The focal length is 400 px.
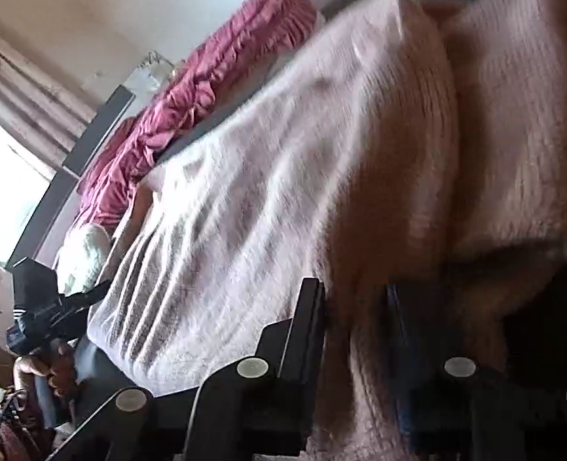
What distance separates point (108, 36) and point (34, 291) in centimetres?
382.8

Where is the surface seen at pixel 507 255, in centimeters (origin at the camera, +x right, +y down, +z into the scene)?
(6.5, 0.9, 10.7)

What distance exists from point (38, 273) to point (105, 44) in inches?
147.08

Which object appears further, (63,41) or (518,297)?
(63,41)

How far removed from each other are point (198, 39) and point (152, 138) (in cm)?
237.7

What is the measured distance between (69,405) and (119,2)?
12.268 ft

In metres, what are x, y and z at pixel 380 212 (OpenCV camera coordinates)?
(0.030, -0.005, 0.124)

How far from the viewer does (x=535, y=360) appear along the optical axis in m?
0.089

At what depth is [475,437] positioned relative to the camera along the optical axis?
59mm

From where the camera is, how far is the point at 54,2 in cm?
307.3

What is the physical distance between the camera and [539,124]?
10.8cm

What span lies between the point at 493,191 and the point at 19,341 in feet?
1.684

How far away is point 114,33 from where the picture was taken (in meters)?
3.444

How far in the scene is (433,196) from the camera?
0.392 ft

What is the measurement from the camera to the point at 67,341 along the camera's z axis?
487 mm

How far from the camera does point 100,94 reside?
11.034 ft

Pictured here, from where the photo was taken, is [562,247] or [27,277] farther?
[27,277]

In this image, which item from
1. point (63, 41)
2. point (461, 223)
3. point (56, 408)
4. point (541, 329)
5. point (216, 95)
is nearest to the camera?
point (541, 329)

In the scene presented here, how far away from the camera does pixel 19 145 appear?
2.872 m

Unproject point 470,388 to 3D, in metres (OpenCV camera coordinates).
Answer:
(0.036, 0.032, 0.070)

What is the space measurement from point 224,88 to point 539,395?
156.5cm

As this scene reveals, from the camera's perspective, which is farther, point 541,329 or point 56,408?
point 56,408

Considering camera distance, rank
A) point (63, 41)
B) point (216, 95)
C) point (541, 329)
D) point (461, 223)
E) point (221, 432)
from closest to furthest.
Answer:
1. point (221, 432)
2. point (541, 329)
3. point (461, 223)
4. point (216, 95)
5. point (63, 41)
